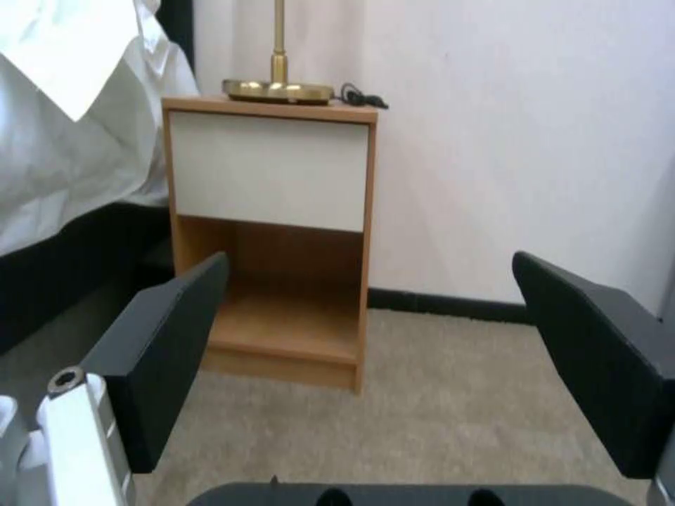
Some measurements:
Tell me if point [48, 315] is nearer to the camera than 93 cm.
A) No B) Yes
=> B) Yes
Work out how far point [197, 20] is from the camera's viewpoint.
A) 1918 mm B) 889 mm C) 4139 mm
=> B) 889 mm
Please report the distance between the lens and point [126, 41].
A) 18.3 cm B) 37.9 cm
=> B) 37.9 cm
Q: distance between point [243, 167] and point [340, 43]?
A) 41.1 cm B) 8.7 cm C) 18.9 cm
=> A) 41.1 cm
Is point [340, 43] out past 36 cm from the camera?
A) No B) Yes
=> B) Yes
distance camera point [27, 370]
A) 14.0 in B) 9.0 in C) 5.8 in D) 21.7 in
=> D) 21.7 in
